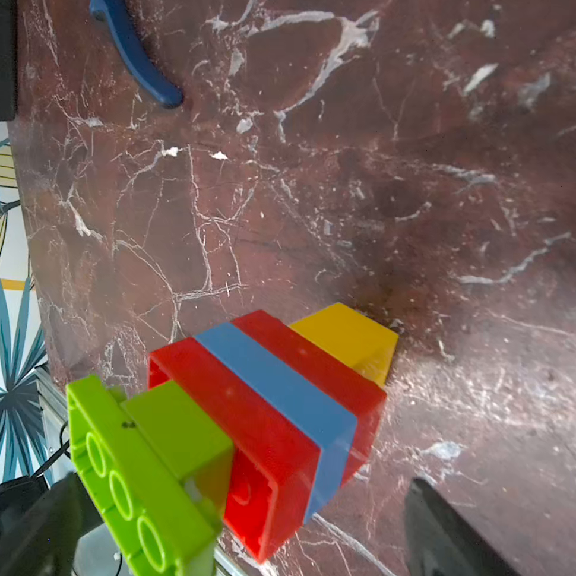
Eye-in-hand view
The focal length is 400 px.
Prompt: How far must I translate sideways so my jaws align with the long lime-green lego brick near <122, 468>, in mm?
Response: left by 30

